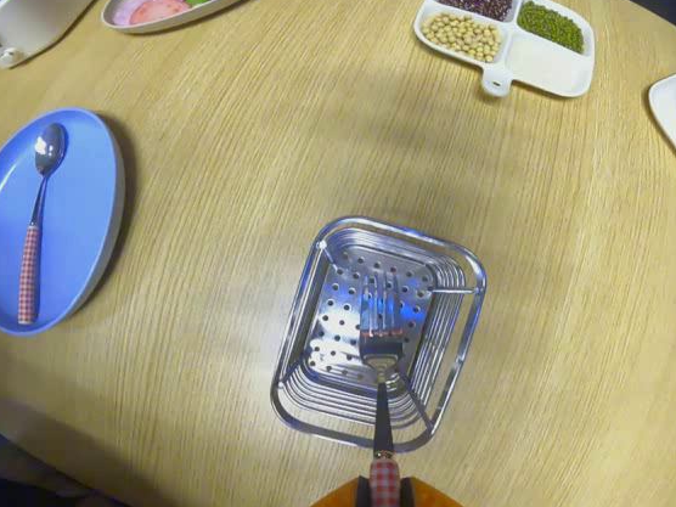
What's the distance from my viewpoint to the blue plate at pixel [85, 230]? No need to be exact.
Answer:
Roughly 0.27 metres from the viewpoint.
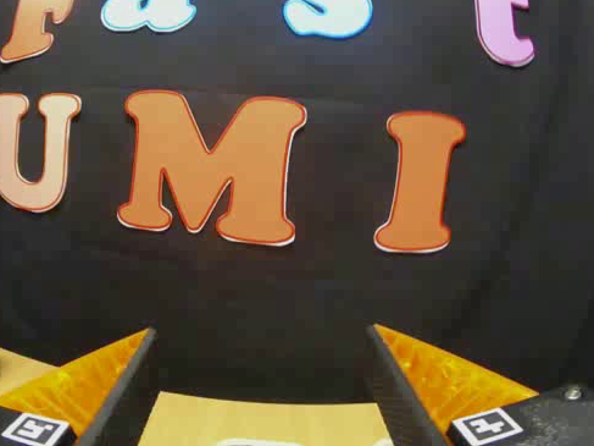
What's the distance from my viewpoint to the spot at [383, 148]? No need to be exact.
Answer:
Roughly 0.75 metres from the viewpoint.
